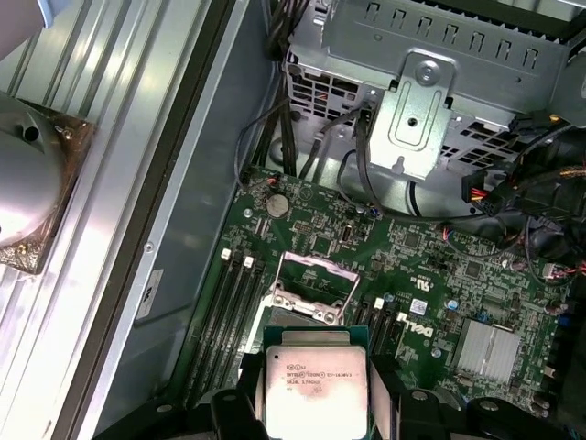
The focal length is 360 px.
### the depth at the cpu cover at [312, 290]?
About 32.0 cm.

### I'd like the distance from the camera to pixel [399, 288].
Somewhere near 31.7 cm.

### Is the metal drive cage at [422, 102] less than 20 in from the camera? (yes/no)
Yes

